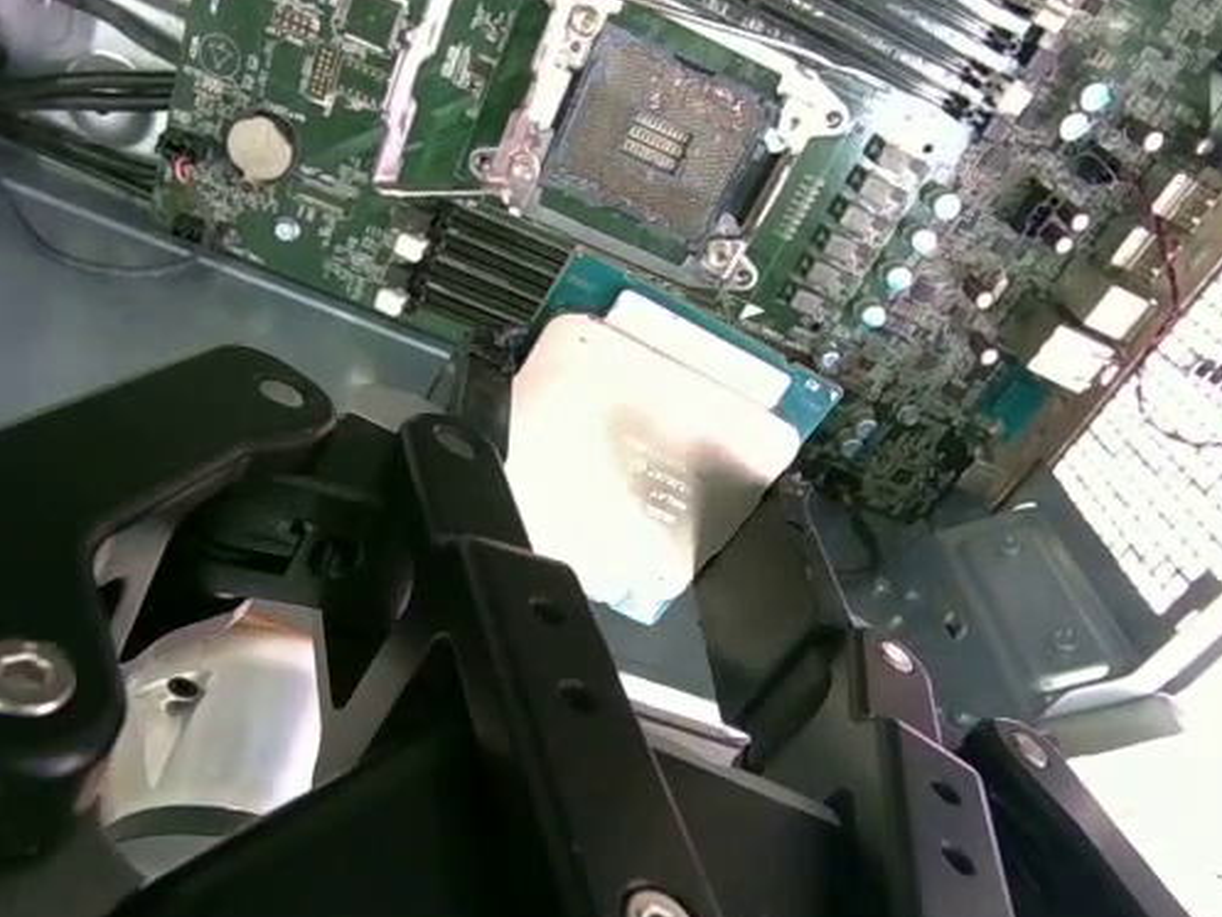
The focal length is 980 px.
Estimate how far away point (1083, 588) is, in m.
0.286
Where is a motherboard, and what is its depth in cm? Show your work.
Location: (896, 151)
Opposite edges: (170, 226), (1196, 226)
Span in pixels = 1196 - 170 = 1026 px
Actual span ≈ 32.5 cm
Distance = focal length * actual span / span in pixels = 980 * 32.5 / 1026 = 31.0 cm
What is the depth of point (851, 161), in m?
0.304
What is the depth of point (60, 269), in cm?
28.5
